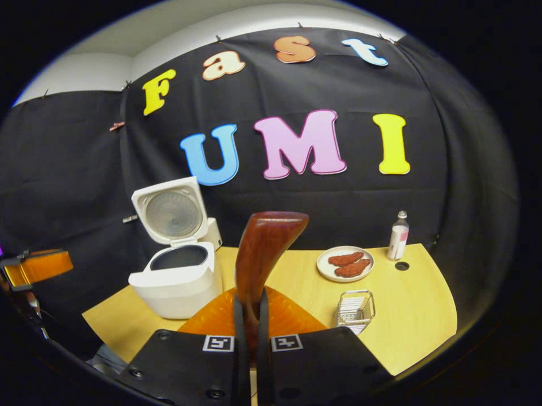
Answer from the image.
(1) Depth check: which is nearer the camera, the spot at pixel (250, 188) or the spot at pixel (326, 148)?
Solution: the spot at pixel (326, 148)
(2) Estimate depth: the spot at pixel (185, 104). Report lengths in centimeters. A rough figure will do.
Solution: 74 cm
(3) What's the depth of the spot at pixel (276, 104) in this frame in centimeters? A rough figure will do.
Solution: 68 cm
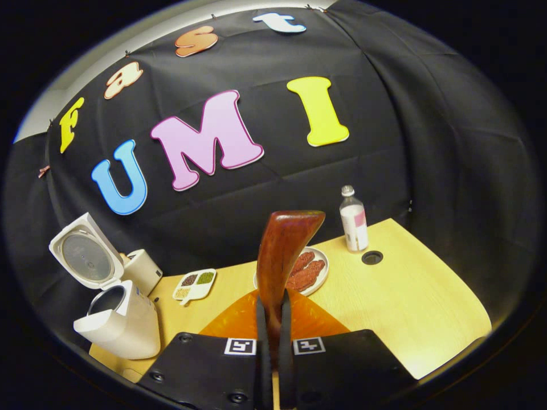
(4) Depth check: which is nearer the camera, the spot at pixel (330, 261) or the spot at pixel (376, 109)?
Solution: the spot at pixel (330, 261)
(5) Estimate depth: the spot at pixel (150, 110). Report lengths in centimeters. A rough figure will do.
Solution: 49 cm
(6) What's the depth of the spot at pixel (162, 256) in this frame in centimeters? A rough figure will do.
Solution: 69 cm
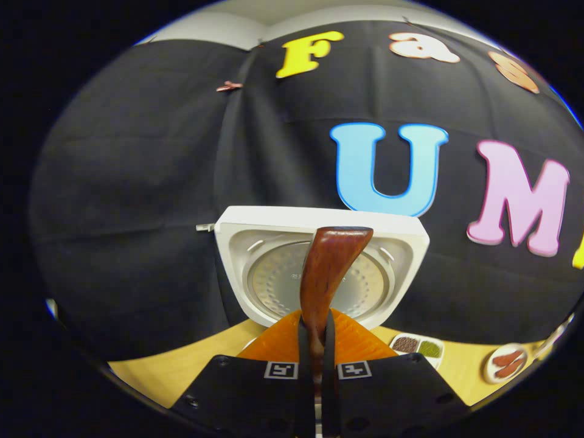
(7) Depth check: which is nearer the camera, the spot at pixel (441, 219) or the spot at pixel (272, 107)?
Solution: the spot at pixel (441, 219)
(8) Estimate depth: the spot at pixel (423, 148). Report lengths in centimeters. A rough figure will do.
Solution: 38 cm
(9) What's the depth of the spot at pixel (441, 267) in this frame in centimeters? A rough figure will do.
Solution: 40 cm
